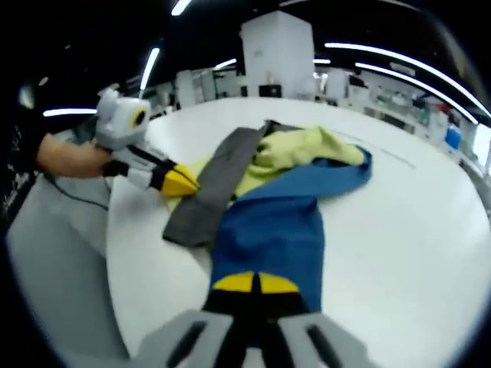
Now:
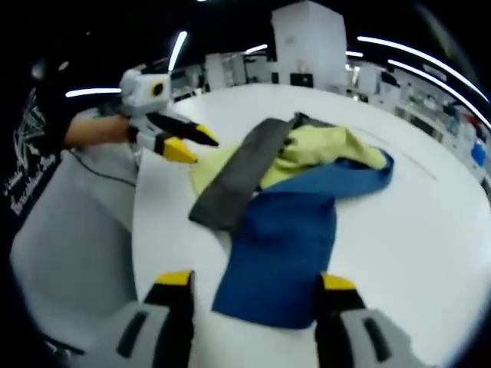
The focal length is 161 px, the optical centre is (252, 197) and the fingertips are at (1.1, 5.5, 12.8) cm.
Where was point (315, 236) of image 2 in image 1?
[302, 241]
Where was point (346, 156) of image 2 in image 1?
[323, 155]
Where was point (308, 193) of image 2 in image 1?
[286, 196]
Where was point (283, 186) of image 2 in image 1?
[259, 192]
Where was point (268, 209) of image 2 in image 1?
[246, 218]
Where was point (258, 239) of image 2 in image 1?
[239, 251]
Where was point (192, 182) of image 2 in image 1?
[164, 199]
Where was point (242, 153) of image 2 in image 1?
[214, 165]
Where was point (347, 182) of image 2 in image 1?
[327, 181]
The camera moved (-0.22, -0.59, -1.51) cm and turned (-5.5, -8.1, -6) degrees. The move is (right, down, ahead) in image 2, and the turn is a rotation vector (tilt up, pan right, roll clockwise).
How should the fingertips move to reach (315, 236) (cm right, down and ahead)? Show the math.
Same point in image 1: (302, 241)
Lens distortion: small
Without the rotation = (302, 241) rotated by (5.5, 8.1, 6) degrees = (322, 233)
Shift in x = 322 - 315 = 7 px, too small to triangulate
Depth: about 14.2 cm
Right of the camera: about 6.0 cm
Down from the camera: about 3.7 cm
From the fingertips = (right, down, depth) - fingertips = (6.0, 3.7, 14.2) - (1.1, 5.5, 12.8) = (4.9, -1.8, 1.4) cm
Would the fingertips close on that exact spot? no
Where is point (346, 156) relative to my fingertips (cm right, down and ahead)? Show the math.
Same point in image 1: (323, 155)
Lens distortion: too large to triangulate
Depth: about 20.6 cm
Right of the camera: about 14.1 cm
Down from the camera: about -6.3 cm
From the fingertips = (right, down, depth) - fingertips = (14.1, -6.3, 20.6) - (1.1, 5.5, 12.8) = (13.0, -11.8, 7.8) cm
Would the fingertips close on that exact spot? no
